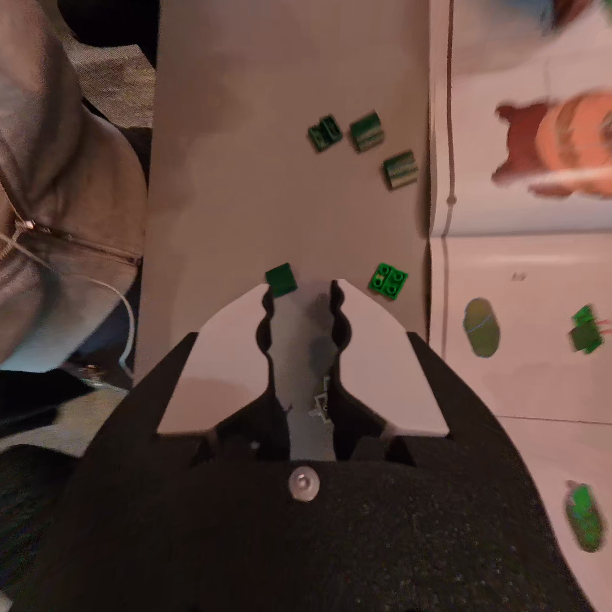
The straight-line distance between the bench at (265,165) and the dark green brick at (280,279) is 7.5 cm.
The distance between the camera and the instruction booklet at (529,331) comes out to 13.5 cm.
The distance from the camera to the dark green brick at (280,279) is 15.8 cm.
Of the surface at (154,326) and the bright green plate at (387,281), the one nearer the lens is the bright green plate at (387,281).
